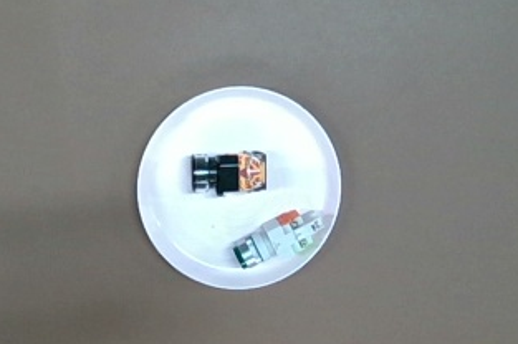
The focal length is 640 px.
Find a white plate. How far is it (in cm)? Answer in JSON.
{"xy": [194, 229], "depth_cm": 60.5}
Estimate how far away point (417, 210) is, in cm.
60.2
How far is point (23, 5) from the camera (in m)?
0.564
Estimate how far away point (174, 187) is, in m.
0.595
